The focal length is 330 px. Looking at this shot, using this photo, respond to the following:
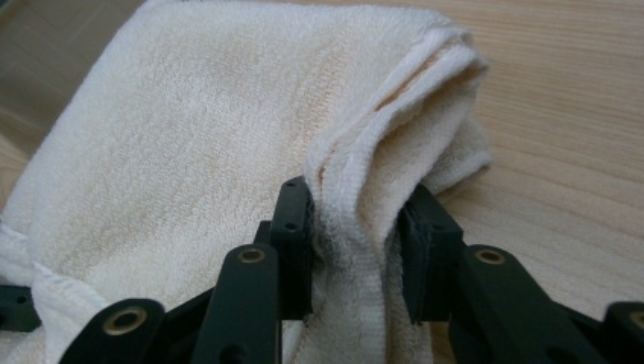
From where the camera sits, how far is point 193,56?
0.343 feet

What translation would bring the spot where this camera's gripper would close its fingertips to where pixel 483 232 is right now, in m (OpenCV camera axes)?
(0.048, 0.009, 0.002)

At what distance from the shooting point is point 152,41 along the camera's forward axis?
4.52 inches

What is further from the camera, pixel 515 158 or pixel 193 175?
pixel 515 158

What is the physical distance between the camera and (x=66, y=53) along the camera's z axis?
0.702 feet

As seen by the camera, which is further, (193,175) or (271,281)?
(193,175)

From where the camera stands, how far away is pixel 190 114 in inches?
3.92

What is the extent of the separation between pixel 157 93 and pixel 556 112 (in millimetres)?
142

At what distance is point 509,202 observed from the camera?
0.116 metres

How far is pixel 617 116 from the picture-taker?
0.115 m

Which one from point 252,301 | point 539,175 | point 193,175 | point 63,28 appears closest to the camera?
point 252,301

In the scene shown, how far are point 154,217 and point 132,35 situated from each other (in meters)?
0.073

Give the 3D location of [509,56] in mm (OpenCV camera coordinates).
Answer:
(81, -54, 141)

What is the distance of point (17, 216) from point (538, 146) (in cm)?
19.2

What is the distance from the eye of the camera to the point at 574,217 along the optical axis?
107 millimetres

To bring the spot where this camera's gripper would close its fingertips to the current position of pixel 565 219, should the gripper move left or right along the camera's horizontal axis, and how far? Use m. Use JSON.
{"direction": "right", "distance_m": 0.072}

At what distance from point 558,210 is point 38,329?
0.624ft

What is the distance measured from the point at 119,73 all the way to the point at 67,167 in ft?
0.119

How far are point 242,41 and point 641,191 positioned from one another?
13.3 cm

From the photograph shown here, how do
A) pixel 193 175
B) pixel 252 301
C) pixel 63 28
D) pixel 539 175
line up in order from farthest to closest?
pixel 63 28, pixel 539 175, pixel 193 175, pixel 252 301

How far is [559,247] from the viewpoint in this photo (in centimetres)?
10.5

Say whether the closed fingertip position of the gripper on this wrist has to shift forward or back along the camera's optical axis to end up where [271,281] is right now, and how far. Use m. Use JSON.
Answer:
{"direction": "back", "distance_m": 0.050}

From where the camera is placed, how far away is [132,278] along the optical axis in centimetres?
9.4

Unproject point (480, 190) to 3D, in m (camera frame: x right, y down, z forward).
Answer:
(0.058, 0.003, 0.119)

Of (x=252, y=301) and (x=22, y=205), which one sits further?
(x=22, y=205)

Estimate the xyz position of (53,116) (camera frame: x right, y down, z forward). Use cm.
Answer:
(-18.3, -4.6, 22.5)

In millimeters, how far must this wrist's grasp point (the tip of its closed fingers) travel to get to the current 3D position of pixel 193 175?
50
